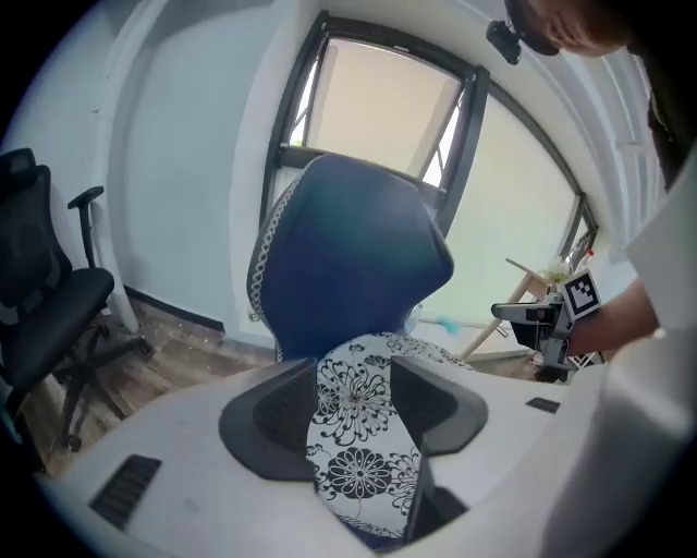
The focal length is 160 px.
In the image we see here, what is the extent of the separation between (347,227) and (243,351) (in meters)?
0.75

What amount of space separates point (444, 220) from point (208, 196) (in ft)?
3.44

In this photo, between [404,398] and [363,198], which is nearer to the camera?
[404,398]

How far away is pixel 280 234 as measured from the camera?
0.19m

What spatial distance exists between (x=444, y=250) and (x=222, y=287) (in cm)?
76.9

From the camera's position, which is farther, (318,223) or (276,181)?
(276,181)

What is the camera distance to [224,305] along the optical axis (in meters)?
0.60

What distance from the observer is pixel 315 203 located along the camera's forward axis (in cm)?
21.0

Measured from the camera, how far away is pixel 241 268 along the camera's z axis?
604mm

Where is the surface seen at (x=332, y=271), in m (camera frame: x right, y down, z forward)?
(-0.026, -0.009, 0.245)

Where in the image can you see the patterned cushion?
(359, 436)

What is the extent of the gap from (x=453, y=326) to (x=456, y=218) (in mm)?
778

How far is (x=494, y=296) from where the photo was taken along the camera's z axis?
44.11 inches

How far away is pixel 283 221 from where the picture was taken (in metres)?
0.19

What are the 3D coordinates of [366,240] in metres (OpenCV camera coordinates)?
(0.027, -0.061, 0.261)

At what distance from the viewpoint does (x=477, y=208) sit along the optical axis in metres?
0.80

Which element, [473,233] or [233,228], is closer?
[233,228]

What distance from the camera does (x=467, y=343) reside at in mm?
1009
